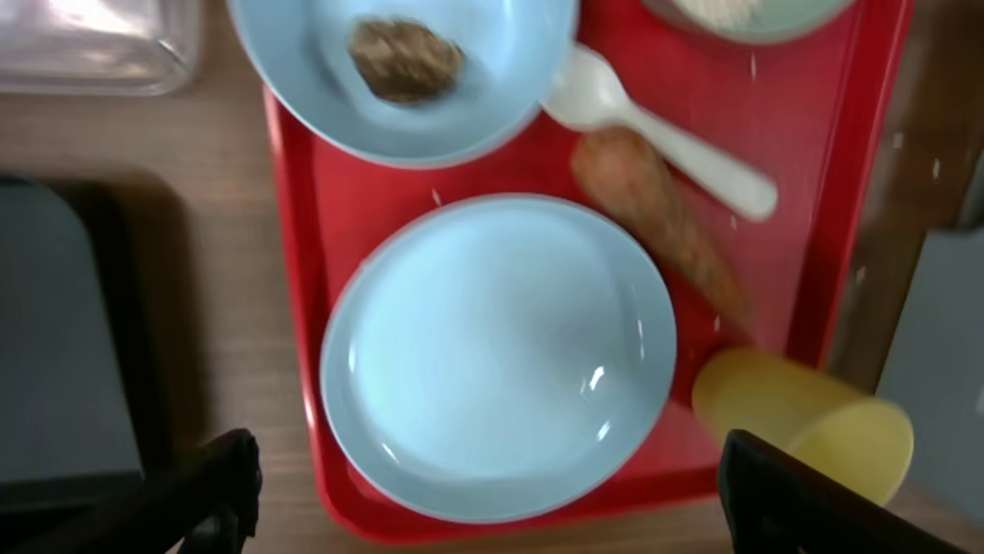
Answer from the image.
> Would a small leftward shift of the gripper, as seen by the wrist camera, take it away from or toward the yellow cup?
away from
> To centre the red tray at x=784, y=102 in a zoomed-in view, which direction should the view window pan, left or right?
right
